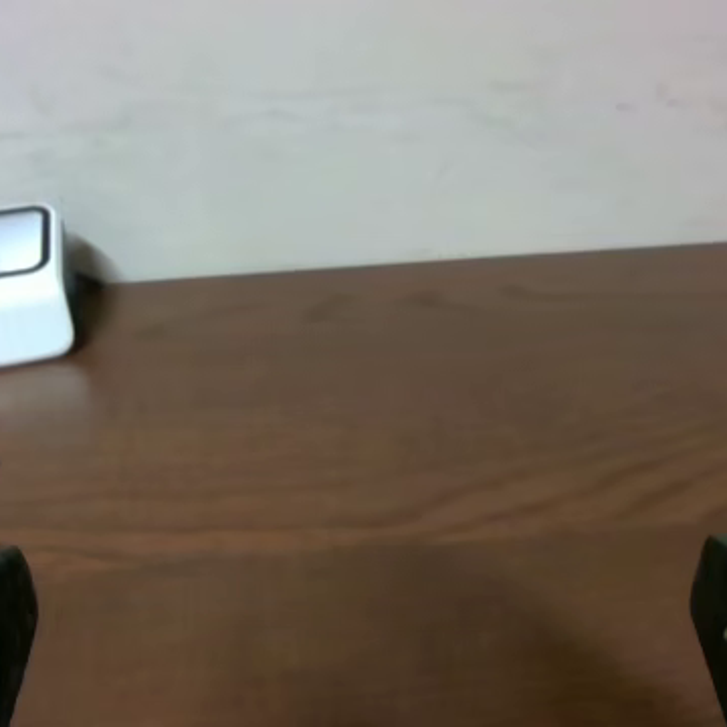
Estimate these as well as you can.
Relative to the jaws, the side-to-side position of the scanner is 24.5 cm left.
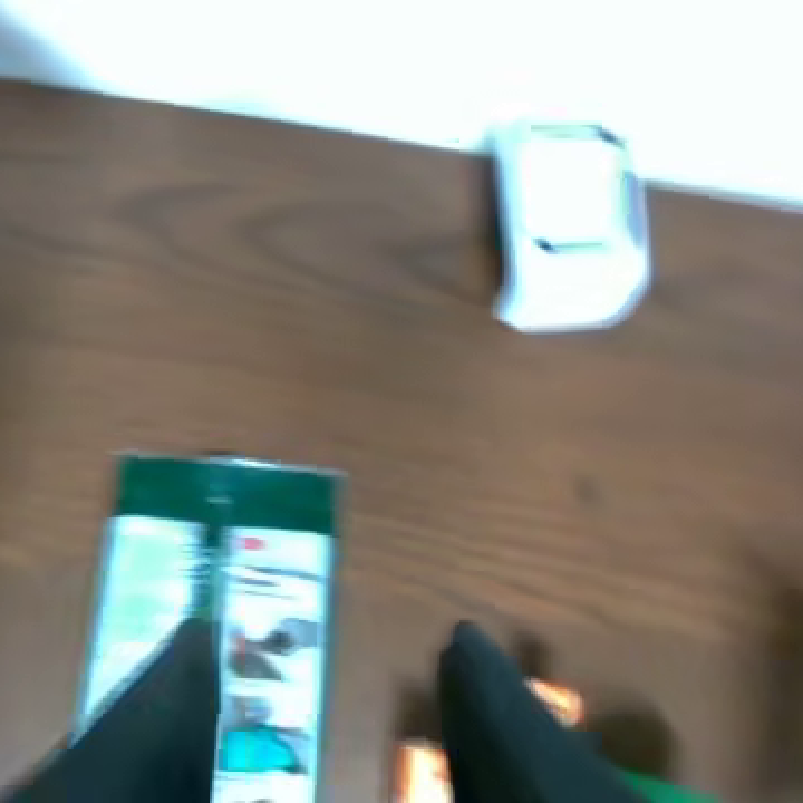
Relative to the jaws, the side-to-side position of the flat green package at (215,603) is 6.2 cm left.
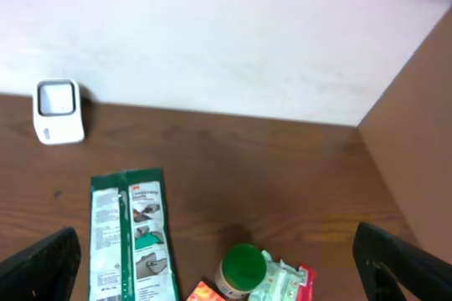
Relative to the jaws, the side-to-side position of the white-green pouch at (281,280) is 11.7 cm right.
